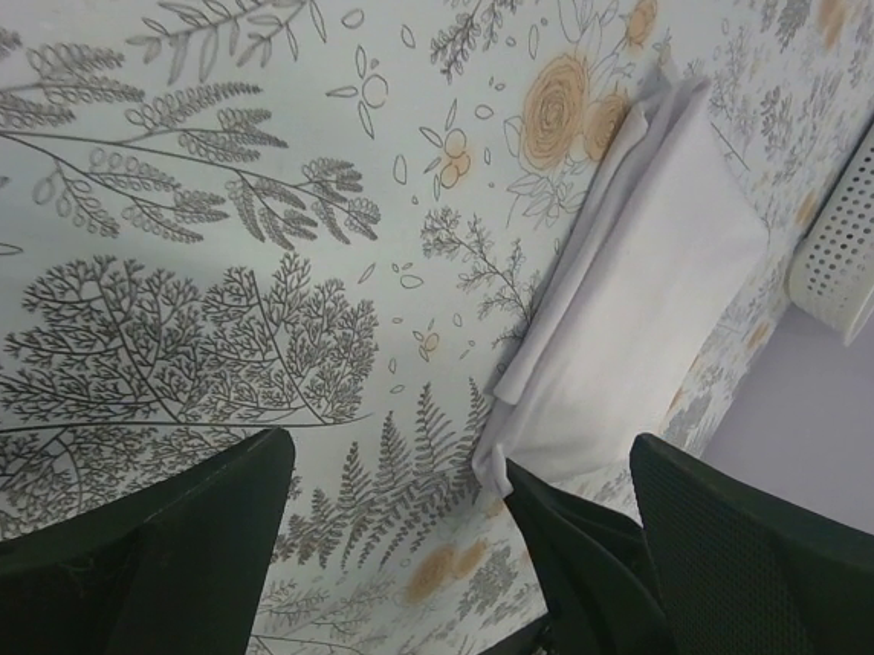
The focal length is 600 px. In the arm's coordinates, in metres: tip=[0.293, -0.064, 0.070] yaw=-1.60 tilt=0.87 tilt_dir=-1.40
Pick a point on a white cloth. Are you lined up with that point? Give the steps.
White cloth: pixel (668, 237)
Going straight down, the gripper lands at: (310, 347)
Gap right in the image ≈ 0.185 m
Gap up in the image ≈ -0.029 m (measured in the arm's xy plane; from this camera angle, the point appears above the landing spot)
Image right, in the arm's axes = (cos(yaw), sin(yaw)) = (cos(-1.60), sin(-1.60)) = (-0.029, -1.000)
Image up, in the arm's axes = (-sin(yaw), cos(yaw)) = (1.000, -0.029)
Move = gap right · image right + gap up · image up = 0.185 · (-0.029, -1.000) + (-0.029) · (1.000, -0.029) = (-0.034, -0.184) m
Target = tip + move = (0.293, -0.064) + (-0.034, -0.184) = (0.259, -0.248) m
Length of the move = √((-0.034)² + (-0.184)²) = 0.187 m
Lined up (within 0.02 m)? 0.187 ≥ 0.02, so no
